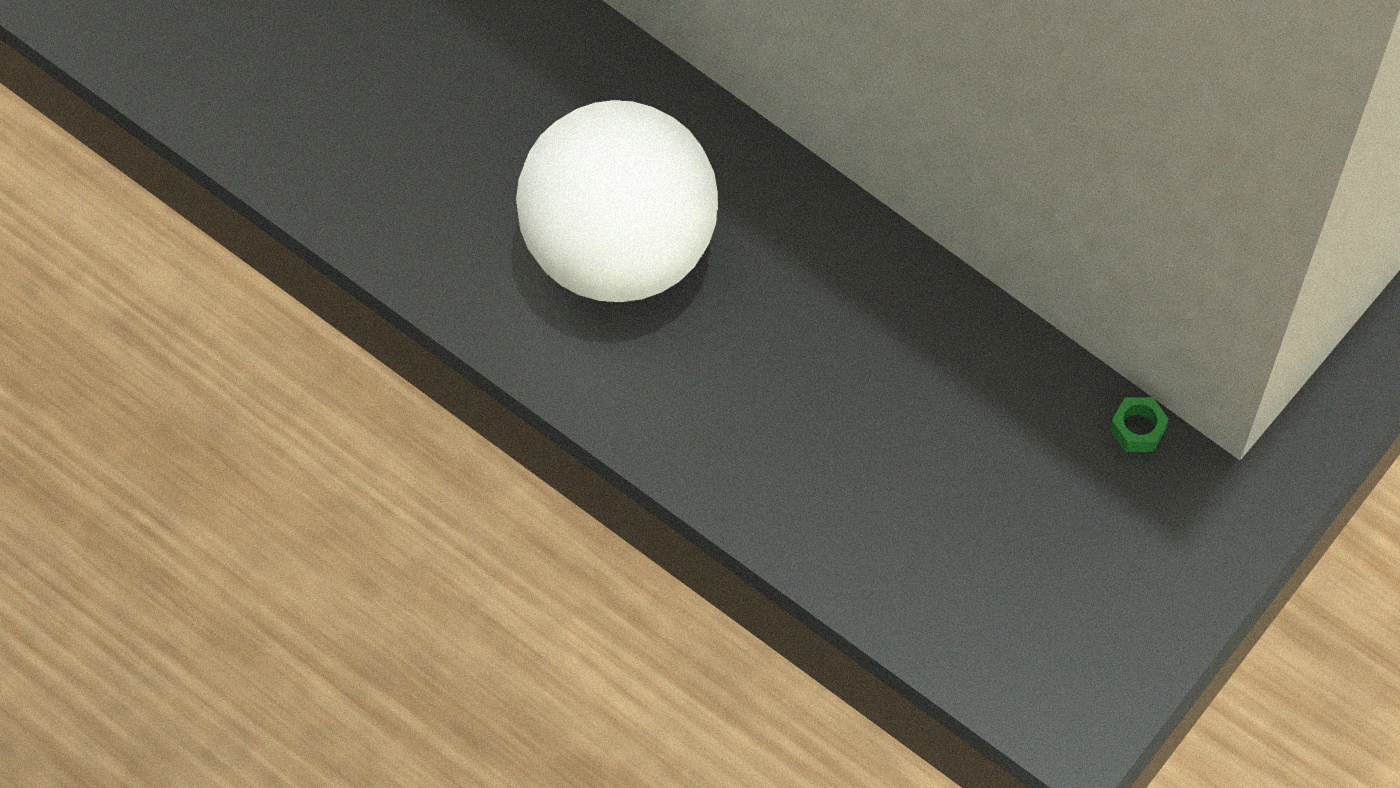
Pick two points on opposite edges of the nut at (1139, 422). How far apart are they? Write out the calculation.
Actual span ≈ 1.2 cm
Endpoints: (1124, 450), (1153, 398)
Span in pixels = √((1153 − 1124)² + (450 − 398)²) = 60 px
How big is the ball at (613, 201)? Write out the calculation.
Actual span ≈ 3.9 cm
Endpoints: (518, 215), (716, 187)
Span in pixels = √((716 − 518)² + (215 − 187)²) = 200 px
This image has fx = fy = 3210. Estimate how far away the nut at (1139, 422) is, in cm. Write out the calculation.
Depth = focal length × actual span ÷ span in pixels = 3210 × 1.2 ÷ 60 = 64.2 cm
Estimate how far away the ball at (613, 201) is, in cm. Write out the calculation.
Depth = focal length × actual span ÷ span in pixels = 3210 × 3.9 ÷ 200 = 62.6 cm
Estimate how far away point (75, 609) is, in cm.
139.6
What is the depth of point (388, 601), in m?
1.395
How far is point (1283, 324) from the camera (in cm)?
57.7
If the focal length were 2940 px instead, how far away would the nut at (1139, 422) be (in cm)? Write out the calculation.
Depth = focal length × actual span ÷ span in pixels = 2940 × 1.2 ÷ 60 = 58.8 cm
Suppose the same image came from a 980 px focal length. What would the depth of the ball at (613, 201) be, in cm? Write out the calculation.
Depth = focal length × actual span ÷ span in pixels = 980 × 3.9 ÷ 200 = 19.1 cm
